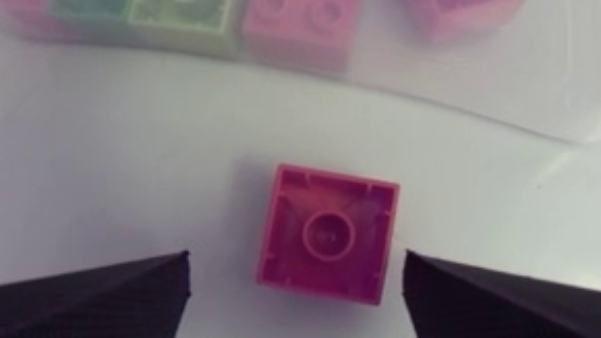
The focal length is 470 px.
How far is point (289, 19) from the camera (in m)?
0.133
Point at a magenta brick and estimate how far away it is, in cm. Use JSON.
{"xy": [301, 19], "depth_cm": 13.3}
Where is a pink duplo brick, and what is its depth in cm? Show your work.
Position in the image: (332, 208)
Edge pixels: (268, 223), (388, 245)
Span in the image = √((388 - 268)² + (245 - 223)²) = 122 px
True span ≈ 3.1 cm
Depth = focal length × true span / span in the image = 470 × 3.1 / 122 = 11.9 cm
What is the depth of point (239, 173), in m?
0.145
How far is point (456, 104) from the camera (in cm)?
14.5
